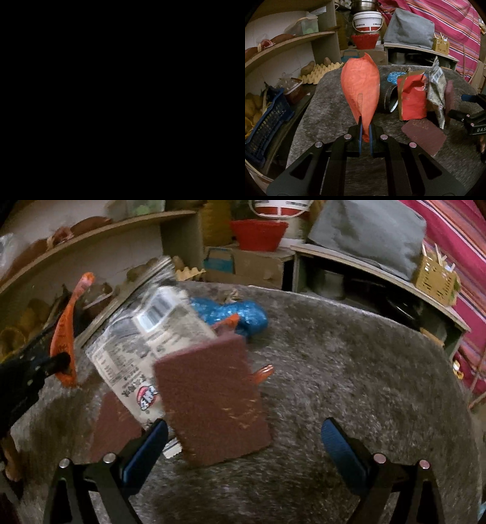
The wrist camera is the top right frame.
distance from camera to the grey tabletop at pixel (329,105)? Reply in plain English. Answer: The grey tabletop at pixel (329,105) appears at a camera distance of 21.5 cm.
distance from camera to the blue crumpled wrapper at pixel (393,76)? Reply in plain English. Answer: The blue crumpled wrapper at pixel (393,76) appears at a camera distance of 25.0 cm.
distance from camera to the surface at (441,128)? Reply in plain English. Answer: The surface at (441,128) appears at a camera distance of 13.8 cm.
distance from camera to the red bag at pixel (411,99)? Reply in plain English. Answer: The red bag at pixel (411,99) appears at a camera distance of 14.7 cm.
